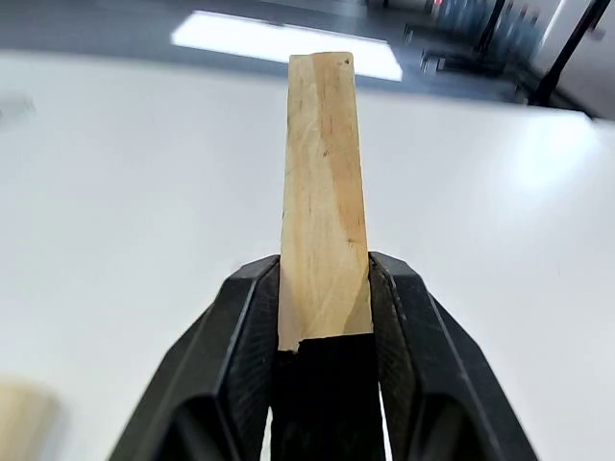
Prompt: i need the depth for the spot at pixel (356,157)
Response: ~4.4 inches

Prompt: i need the depth for the spot at pixel (298,345)
Response: ~3.3 inches

Prompt: i need the depth for the spot at pixel (250,325)
Response: ~2.6 inches

